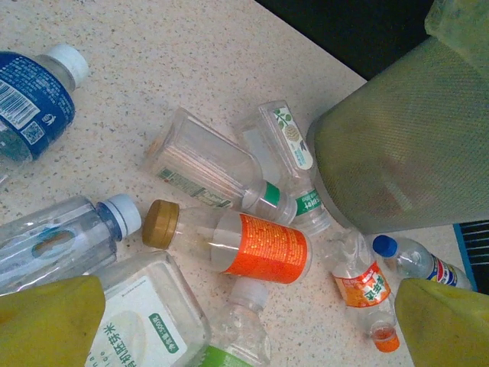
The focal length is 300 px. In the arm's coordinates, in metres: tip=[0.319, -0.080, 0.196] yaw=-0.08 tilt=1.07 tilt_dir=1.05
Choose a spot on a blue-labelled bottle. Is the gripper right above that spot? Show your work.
Blue-labelled bottle: at (66, 240)
Spot straight below the gripper: (122, 305)
Offset right in the image ≈ -0.039 m
Offset up in the image ≈ 0.037 m
Image right, in the arm's axes = (cos(yaw), sin(yaw)) = (cos(-0.08), sin(-0.08)) = (0.997, -0.080)
Image up, in the arm's axes = (-sin(yaw), cos(yaw)) = (0.080, 0.997)
Move = offset right × image right + offset up × image up = -0.039 × (0.997, -0.080) + 0.037 × (0.080, 0.997) = (-0.036, 0.040) m
Target = tip + move = (0.319, -0.080) + (-0.036, 0.040) = (0.283, -0.040) m
Length of the move = √((-0.036)² + 0.040²) = 0.054 m
Lined up (within 0.02 m)? 0.054 ≥ 0.02, so no
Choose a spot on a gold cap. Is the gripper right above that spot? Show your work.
Gold cap: at (162, 218)
Spot straight below the gripper: (122, 305)
Offset right in the image ≈ 0.023 m
Offset up in the image ≈ 0.066 m
Image right, in the arm's axes = (cos(yaw), sin(yaw)) = (cos(-0.08), sin(-0.08)) = (0.997, -0.080)
Image up, in the arm's axes = (-sin(yaw), cos(yaw)) = (0.080, 0.997)
Move = offset right × image right + offset up × image up = 0.023 × (0.997, -0.080) + 0.066 × (0.080, 0.997) = (0.028, 0.064) m
Target = tip + move = (0.319, -0.080) + (0.028, 0.064) = (0.347, -0.016) m
Length of the move = √(0.028² + 0.064²) = 0.070 m
Lined up (within 0.02 m)? 0.070 ≥ 0.02, so no
